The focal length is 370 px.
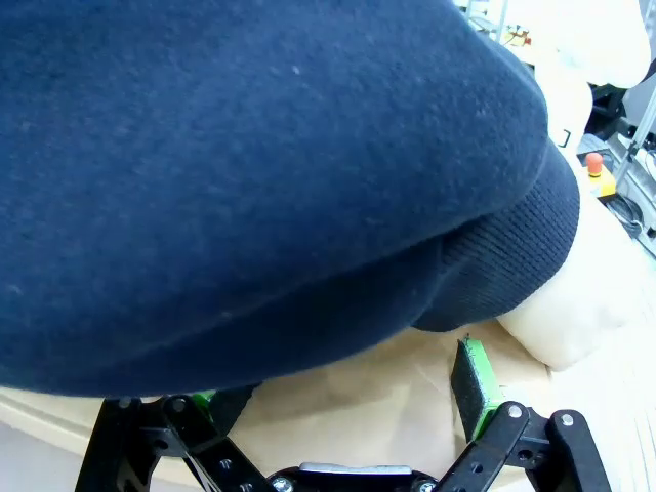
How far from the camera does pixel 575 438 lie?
0.079 m

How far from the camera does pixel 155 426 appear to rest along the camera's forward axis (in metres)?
0.090

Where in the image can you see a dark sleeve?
(256, 185)

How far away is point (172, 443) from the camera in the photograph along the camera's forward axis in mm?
92

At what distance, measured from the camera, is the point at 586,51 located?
357 millimetres

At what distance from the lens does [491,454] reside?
3.09 inches

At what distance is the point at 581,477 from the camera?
6.3cm

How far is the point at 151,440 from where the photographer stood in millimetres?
92

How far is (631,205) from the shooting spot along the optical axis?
0.603 m
